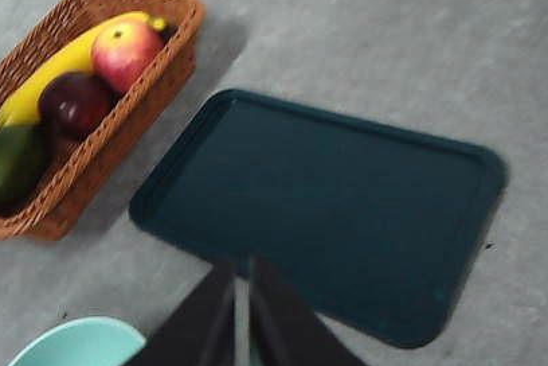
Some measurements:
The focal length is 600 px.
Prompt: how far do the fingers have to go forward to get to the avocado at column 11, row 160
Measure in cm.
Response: 37.4

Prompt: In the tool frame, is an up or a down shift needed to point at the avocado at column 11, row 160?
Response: down

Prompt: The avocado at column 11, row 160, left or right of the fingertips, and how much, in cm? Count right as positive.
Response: -19.6

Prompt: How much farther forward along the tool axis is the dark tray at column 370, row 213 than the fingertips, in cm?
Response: 28.7

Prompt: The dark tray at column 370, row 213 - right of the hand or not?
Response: Yes.

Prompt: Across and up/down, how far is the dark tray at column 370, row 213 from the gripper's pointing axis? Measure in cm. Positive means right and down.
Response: (9.6, 14.4)

